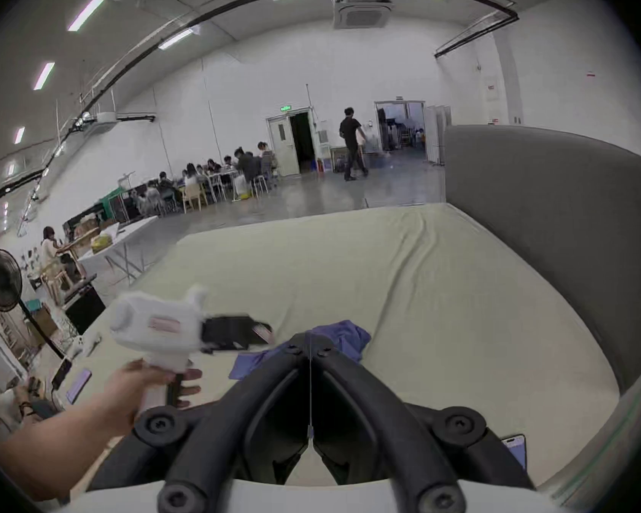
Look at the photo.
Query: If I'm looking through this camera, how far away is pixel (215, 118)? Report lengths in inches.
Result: 235.0 inches.
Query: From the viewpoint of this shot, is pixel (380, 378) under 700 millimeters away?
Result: yes
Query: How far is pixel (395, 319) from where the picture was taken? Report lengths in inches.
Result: Pixel (395, 319) sits about 21.7 inches away.
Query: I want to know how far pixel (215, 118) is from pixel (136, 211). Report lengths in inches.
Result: I get 181.5 inches.
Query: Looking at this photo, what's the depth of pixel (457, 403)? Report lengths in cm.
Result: Roughly 31.4 centimeters from the viewpoint.
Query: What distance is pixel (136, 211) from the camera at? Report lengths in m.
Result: It's roughly 6.127 meters from the lens.
